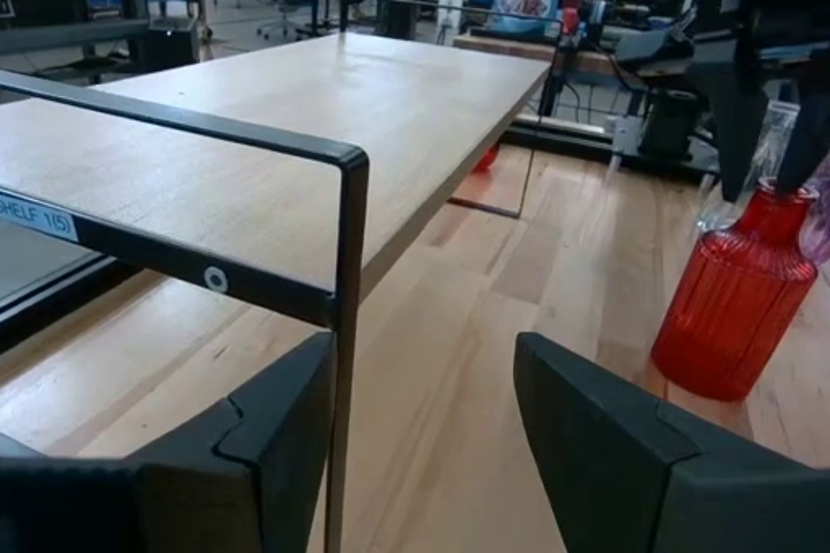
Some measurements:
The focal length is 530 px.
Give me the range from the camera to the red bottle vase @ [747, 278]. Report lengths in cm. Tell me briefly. The red bottle vase @ [747, 278] sits about 27.9 cm away.
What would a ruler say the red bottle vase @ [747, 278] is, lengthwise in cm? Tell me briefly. 12.3 cm, roughly.
